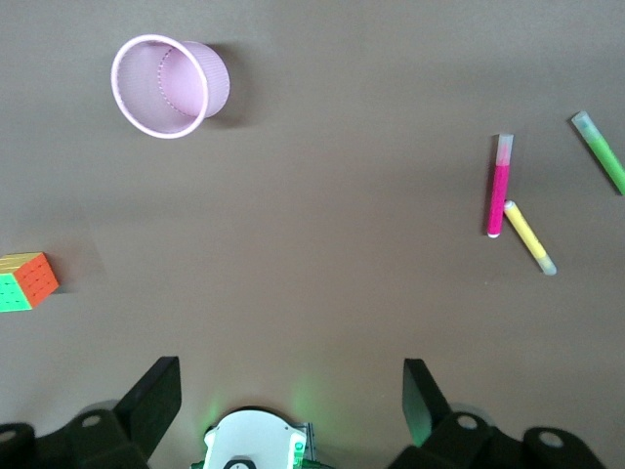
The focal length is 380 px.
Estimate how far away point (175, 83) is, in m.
0.427
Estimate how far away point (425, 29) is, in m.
0.397
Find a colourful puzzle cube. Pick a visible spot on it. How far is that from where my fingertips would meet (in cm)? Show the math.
Where the fingertips would meet: at (291, 381), depth ≈ 16.4 cm
Colourful puzzle cube: at (27, 280), depth ≈ 51.1 cm
Ahead = object depth - fingertip depth = 51.1 - 16.4 = 34.7 cm
Right of the fingertips ≈ -38.2 cm
Down from the fingertips ≈ -0.4 cm
Total distance = √(ahead² + right² + down²) = √(34.7² + (-38.2)² + (-0.4)²) = 51.6 cm
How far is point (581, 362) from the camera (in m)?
0.593
